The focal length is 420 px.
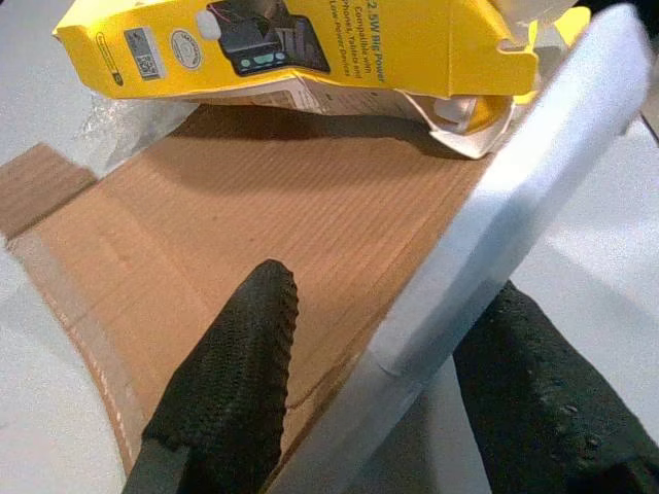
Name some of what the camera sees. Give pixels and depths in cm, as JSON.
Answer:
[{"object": "white flat strip", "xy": [514, 196], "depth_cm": 6.6}]

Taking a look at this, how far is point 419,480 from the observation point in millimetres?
88

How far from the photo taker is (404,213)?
143 millimetres

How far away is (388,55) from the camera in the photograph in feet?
0.403

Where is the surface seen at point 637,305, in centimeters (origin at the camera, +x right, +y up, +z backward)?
(7.7, -1.5, -10.2)

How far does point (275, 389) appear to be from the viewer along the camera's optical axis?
0.073 metres

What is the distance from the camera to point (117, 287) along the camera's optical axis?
177 mm

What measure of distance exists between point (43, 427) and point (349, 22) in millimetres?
175

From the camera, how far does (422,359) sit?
70 mm

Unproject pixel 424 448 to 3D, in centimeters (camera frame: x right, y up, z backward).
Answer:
(2.1, -4.4, -9.0)

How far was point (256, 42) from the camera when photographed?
0.462ft

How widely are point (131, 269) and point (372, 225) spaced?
0.110 meters

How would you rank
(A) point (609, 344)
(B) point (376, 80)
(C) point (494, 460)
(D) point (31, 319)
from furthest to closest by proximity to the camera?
(D) point (31, 319), (B) point (376, 80), (A) point (609, 344), (C) point (494, 460)

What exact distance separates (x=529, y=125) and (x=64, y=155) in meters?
0.279

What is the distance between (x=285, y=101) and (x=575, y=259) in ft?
0.361

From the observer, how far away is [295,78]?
14.4 centimetres

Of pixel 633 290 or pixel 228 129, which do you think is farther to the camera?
pixel 228 129

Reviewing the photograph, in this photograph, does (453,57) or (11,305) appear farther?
(11,305)
